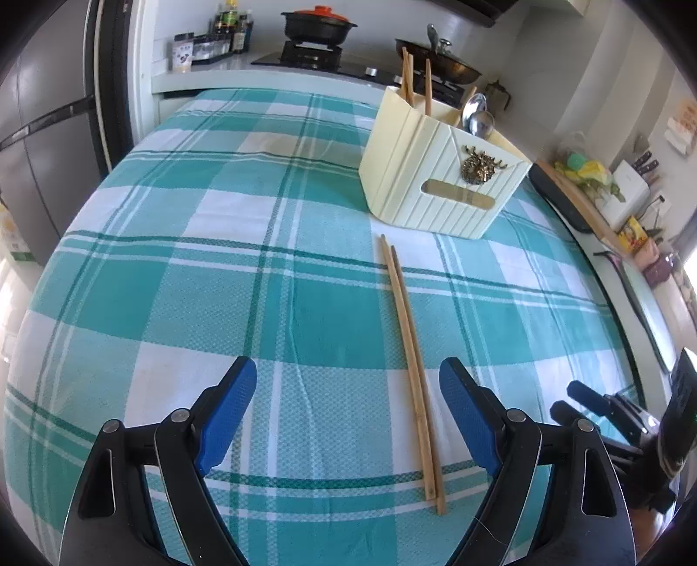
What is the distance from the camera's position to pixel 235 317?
17.8 centimetres

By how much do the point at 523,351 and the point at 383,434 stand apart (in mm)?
175

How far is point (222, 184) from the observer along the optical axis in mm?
257

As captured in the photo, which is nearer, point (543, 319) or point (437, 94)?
point (543, 319)

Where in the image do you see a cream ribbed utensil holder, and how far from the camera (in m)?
(440,183), 0.236 m

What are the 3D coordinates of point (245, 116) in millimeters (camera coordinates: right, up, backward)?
(-179, 304, -382)

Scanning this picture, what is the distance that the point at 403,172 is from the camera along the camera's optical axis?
0.753ft

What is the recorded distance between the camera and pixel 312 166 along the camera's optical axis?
12.49 inches

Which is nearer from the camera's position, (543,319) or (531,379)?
(531,379)

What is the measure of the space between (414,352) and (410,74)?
1.030ft

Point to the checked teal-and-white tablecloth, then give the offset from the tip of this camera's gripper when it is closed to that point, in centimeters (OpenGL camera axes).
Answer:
(183,243), offset (-14.1, 7.4, -7.1)

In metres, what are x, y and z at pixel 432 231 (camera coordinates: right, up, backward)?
(0.098, 0.065, -0.291)

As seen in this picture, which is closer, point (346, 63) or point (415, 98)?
point (415, 98)

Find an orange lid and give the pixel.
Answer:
(319,11)

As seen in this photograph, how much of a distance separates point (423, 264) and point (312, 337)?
13.7 centimetres

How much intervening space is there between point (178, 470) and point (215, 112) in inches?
21.27

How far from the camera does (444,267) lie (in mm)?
264

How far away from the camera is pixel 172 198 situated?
0.751ft

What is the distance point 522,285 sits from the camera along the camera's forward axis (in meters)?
0.289

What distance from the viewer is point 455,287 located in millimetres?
251
